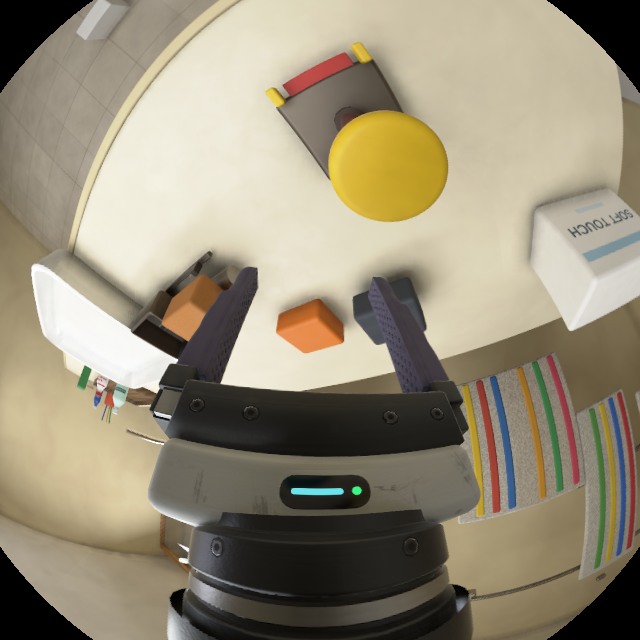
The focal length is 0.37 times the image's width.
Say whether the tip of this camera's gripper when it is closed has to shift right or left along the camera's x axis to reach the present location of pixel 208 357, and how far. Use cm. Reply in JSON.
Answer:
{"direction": "left", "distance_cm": 3.9}

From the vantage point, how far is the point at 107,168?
7.55 inches

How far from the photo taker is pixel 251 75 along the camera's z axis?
14.1 cm

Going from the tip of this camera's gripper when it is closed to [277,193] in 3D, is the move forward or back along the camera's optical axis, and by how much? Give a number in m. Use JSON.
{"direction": "forward", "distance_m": 0.099}

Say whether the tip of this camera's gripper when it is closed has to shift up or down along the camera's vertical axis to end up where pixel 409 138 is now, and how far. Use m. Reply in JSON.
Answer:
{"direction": "up", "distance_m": 0.030}

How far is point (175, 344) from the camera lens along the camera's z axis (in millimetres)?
491

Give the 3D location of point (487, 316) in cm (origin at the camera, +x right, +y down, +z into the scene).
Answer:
(38.9, -0.8, 45.3)

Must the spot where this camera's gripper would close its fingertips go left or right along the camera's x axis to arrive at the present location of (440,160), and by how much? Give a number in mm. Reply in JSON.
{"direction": "right", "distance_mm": 45}

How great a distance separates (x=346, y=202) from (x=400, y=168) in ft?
0.077

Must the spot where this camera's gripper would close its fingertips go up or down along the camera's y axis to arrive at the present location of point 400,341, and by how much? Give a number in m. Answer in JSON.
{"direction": "down", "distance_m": 0.038}

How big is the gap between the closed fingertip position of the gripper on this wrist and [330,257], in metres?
0.198

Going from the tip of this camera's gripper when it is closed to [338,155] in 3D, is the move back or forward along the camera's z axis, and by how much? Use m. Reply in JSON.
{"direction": "back", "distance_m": 0.103}

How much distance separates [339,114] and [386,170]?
161 millimetres

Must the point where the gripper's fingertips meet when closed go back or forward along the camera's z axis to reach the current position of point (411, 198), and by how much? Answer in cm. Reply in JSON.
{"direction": "back", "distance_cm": 9.2}

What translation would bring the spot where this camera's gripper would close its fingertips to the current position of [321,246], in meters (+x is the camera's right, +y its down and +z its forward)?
(0.006, -0.080, 0.168)

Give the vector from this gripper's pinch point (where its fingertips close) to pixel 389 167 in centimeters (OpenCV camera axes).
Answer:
(2.7, -2.4, -10.1)

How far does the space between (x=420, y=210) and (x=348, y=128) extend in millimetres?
40

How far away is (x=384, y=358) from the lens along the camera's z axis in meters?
0.618

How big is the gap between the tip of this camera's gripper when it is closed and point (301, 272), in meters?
0.219

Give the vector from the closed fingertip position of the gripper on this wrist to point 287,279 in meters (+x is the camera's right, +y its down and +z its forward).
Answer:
(-0.051, -0.041, 0.225)
